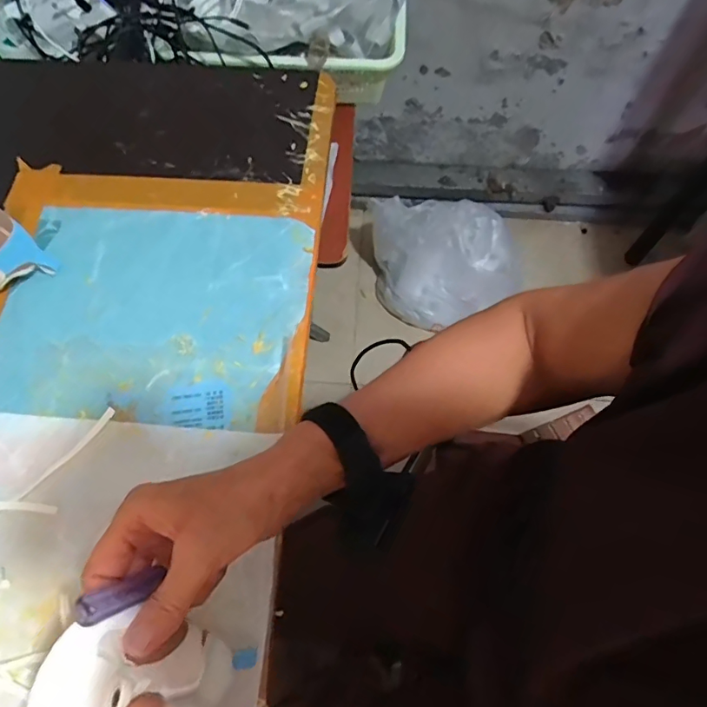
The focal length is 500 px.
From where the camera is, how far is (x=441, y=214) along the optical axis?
46.11 inches

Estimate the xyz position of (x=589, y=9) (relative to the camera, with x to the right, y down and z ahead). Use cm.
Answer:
(43.3, -63.3, 91.7)

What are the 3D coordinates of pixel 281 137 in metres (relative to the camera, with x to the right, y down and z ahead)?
(-0.076, -0.229, 0.530)

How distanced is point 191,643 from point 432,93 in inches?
45.74

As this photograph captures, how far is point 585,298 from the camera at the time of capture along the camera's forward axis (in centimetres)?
32.5

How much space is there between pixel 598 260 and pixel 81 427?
1413 mm

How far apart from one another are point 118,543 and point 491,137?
4.128 feet

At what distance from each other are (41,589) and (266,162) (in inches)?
16.62

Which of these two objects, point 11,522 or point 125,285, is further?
point 125,285

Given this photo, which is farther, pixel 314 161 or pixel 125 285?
pixel 314 161

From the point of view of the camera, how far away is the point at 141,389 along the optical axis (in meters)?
0.424

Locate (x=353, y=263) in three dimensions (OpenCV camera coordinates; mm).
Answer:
(1, -229, 1273)

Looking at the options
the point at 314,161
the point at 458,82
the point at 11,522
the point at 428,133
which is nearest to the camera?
the point at 11,522

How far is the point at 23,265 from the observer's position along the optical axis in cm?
45.0

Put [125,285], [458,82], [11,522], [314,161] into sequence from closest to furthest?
[11,522], [125,285], [314,161], [458,82]

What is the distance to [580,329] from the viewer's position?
1.052 feet

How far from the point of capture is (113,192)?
1.665 ft

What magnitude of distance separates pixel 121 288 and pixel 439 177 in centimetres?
105.0

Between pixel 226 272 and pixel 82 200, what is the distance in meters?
0.181

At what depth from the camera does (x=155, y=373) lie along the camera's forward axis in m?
0.429

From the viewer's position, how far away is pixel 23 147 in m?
0.549

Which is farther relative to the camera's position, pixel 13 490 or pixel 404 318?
pixel 404 318

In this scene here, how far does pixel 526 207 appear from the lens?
1.310 metres
